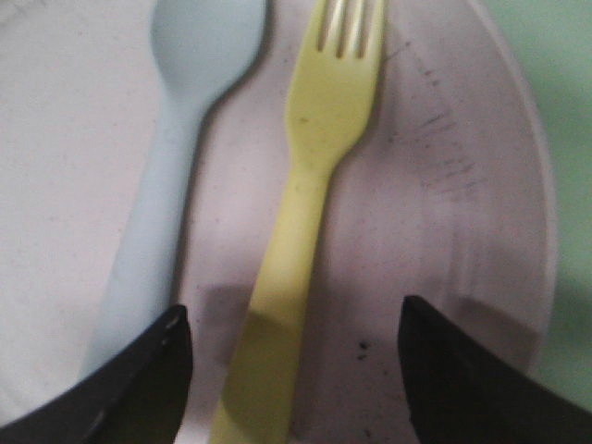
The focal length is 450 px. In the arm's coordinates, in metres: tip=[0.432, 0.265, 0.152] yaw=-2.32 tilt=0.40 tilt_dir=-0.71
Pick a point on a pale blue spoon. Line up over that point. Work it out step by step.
Pale blue spoon: pixel (206, 41)
Where the gripper would land: (305, 327)
Error right in the picture: about -0.027 m
Error up in the picture: about 0.082 m
Picture right, in the arm's axes = (cos(yaw), sin(yaw)) = (cos(-2.32), sin(-2.32)) = (-0.681, -0.732)
Picture up, in the arm's axes = (-sin(yaw), cos(yaw)) = (0.732, -0.681)
Move = error right * picture right + error up * picture up = -0.027 * (-0.681, -0.732) + 0.082 * (0.732, -0.681) = (0.078, -0.036) m
New position = tip + move = (0.432, 0.265) + (0.078, -0.036) = (0.510, 0.229) m
Distance to move = sqrt(0.078^2 + (-0.036)^2) = 0.086 m
Lined up before the move (within 0.02 m)? 0.086 >= 0.02, so no
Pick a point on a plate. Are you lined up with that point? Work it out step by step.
Plate: pixel (440, 213)
Where the gripper would land: (305, 327)
Error right in the picture: about 0.042 m
Error up in the picture: about 0.031 m
Picture right, in the arm's axes = (cos(yaw), sin(yaw)) = (cos(-2.32), sin(-2.32)) = (-0.681, -0.732)
Picture up, in the arm's axes = (-sin(yaw), cos(yaw)) = (0.732, -0.681)
Move = error right * picture right + error up * picture up = 0.042 * (-0.681, -0.732) + 0.031 * (0.732, -0.681) = (-0.006, -0.052) m
New position = tip + move = (0.432, 0.265) + (-0.006, -0.052) = (0.426, 0.213) m
Distance to move = sqrt((-0.006)^2 + (-0.052)^2) = 0.052 m
Lined up (within 0.02 m)? 0.052 >= 0.02, so no
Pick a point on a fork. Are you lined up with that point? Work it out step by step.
Fork: pixel (331, 92)
Where the gripper would land: (305, 327)
Error right in the picture: about 0.009 m
Error up in the picture: about 0.067 m
Picture right, in the arm's axes = (cos(yaw), sin(yaw)) = (cos(-2.32), sin(-2.32)) = (-0.681, -0.732)
Picture up, in the arm's axes = (-sin(yaw), cos(yaw)) = (0.732, -0.681)
Move = error right * picture right + error up * picture up = 0.009 * (-0.681, -0.732) + 0.067 * (0.732, -0.681) = (0.043, -0.052) m
New position = tip + move = (0.432, 0.265) + (0.043, -0.052) = (0.475, 0.213) m
Distance to move = sqrt(0.043^2 + (-0.052)^2) = 0.067 m
Lined up (within 0.02 m)? 0.067 >= 0.02, so no
